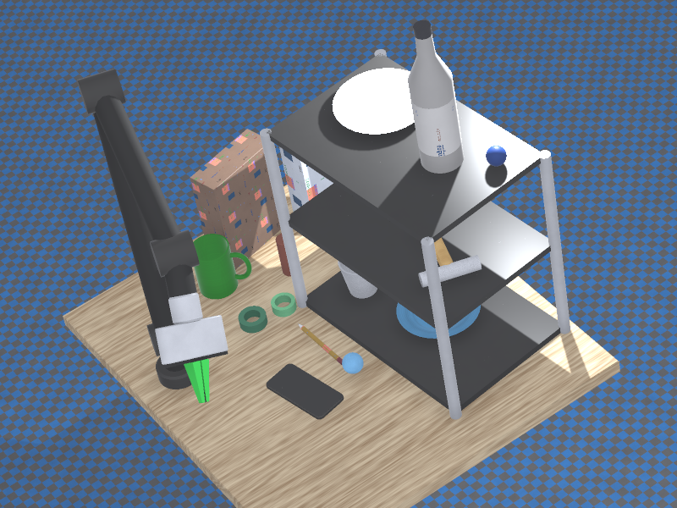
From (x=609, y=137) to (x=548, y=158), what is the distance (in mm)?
2065

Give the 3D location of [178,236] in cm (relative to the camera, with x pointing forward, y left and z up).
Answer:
(414.2, 26.4, 2.9)

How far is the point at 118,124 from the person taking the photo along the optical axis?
4210mm

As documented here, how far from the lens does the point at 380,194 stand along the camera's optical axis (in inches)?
171.36

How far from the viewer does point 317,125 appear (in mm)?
4503

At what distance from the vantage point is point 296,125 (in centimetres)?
451.1

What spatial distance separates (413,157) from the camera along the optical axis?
14.462 ft

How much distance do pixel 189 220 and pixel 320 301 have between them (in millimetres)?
1650

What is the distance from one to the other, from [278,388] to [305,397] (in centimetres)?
5.9

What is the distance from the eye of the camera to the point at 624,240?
612.7 cm

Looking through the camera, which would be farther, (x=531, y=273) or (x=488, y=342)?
(x=531, y=273)

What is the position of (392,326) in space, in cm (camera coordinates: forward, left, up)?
(472.3, -10.1, -13.6)

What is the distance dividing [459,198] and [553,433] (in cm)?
152.0

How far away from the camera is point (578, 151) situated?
6.375 metres

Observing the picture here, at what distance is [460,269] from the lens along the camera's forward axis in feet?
14.667

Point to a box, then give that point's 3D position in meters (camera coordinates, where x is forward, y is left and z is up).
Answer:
(237, 196), at (4.820, 0.193, 0.109)

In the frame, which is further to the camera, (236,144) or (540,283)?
(540,283)

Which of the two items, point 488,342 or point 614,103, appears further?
point 614,103
